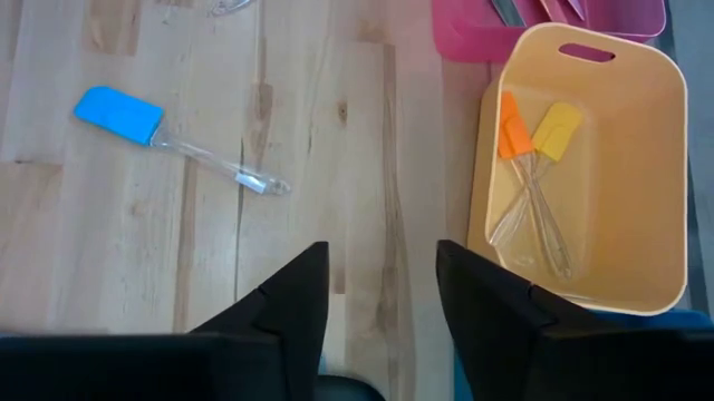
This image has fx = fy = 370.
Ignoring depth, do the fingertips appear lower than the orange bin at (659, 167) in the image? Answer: yes
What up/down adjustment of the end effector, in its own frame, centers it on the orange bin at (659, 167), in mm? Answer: down: 21 mm
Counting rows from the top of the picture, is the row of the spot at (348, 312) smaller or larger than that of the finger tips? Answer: larger
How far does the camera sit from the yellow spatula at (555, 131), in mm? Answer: 337 mm
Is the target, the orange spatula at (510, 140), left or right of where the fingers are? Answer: right
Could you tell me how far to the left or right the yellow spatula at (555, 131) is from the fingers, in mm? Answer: right: 175 mm
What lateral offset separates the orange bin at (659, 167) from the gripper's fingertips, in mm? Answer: right: 229 mm
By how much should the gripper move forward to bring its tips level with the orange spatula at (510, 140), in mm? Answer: 230 mm
